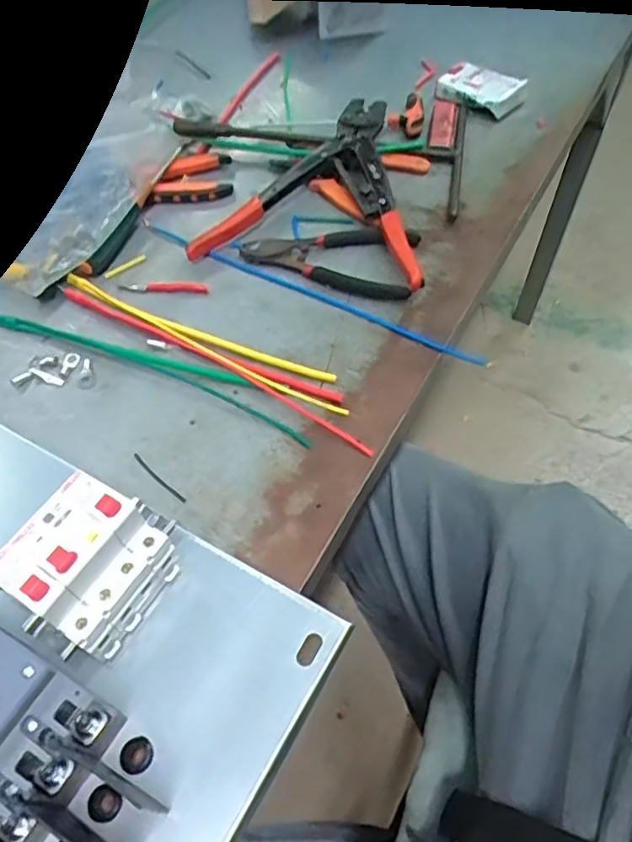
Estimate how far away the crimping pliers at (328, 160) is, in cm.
60.1
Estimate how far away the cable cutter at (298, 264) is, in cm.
56.2
